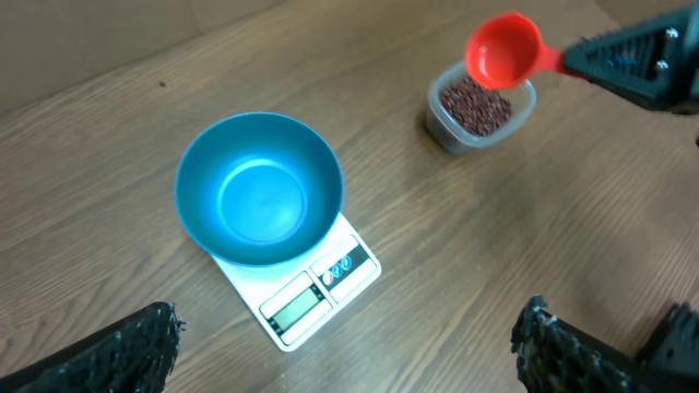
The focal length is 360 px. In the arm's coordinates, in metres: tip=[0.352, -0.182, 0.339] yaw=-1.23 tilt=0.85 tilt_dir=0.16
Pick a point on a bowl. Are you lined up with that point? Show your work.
Bowl: at (260, 185)
Spot straight below the gripper: (290, 332)
Gap right in the image ≈ -0.048 m
Gap up in the image ≈ 0.163 m
Image right, in the arm's axes = (cos(yaw), sin(yaw)) = (cos(-1.23), sin(-1.23)) = (0.334, -0.942)
Image up, in the arm's axes = (-sin(yaw), cos(yaw)) = (0.942, 0.334)
Move = gap right * image right + gap up * image up = -0.048 * (0.334, -0.942) + 0.163 * (0.942, 0.334) = (0.138, 0.100) m
New position = tip + move = (0.352, -0.182) + (0.138, 0.100) = (0.490, -0.082) m
Length of the move = sqrt(0.138^2 + 0.100^2) = 0.170 m
Lined up (within 0.02 m)? 0.170 >= 0.02, so no
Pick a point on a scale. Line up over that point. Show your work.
Scale: at (297, 293)
Spot straight below the gripper: (290, 332)
Gap right in the image ≈ 0.006 m
Gap up in the image ≈ 0.043 m
Image right, in the arm's axes = (cos(yaw), sin(yaw)) = (cos(-1.23), sin(-1.23)) = (0.334, -0.942)
Image up, in the arm's axes = (-sin(yaw), cos(yaw)) = (0.942, 0.334)
Move = gap right * image right + gap up * image up = 0.006 * (0.334, -0.942) + 0.043 * (0.942, 0.334) = (0.043, 0.009) m
New position = tip + move = (0.352, -0.182) + (0.043, 0.009) = (0.395, -0.173) m
Length of the move = sqrt(0.043^2 + 0.009^2) = 0.044 m
Lined up before moving (within 0.02 m)? 0.044 >= 0.02, so no
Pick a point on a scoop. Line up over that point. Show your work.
Scoop: at (508, 54)
Spot straight below the gripper: (290, 332)
Gap right in the image ≈ 0.169 m
Gap up in the image ≈ 0.238 m
Image right, in the arm's axes = (cos(yaw), sin(yaw)) = (cos(-1.23), sin(-1.23)) = (0.334, -0.942)
Image up, in the arm's axes = (-sin(yaw), cos(yaw)) = (0.942, 0.334)
Move = gap right * image right + gap up * image up = 0.169 * (0.334, -0.942) + 0.238 * (0.942, 0.334) = (0.281, -0.080) m
New position = tip + move = (0.352, -0.182) + (0.281, -0.080) = (0.633, -0.262) m
Length of the move = sqrt(0.281^2 + (-0.080)^2) = 0.292 m
Lined up before moving (within 0.02 m)? 0.292 >= 0.02, so no
